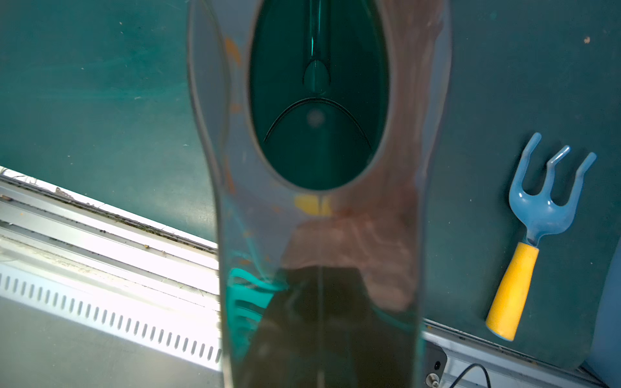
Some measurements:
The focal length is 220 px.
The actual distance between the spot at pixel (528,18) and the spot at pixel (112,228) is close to 0.584 m.
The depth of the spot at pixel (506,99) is 0.273 m.
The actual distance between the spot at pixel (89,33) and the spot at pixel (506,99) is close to 0.527 m.
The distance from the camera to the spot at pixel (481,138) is 0.275 m.
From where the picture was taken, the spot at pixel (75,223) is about 0.285 m away.
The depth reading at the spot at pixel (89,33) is 0.271 m.
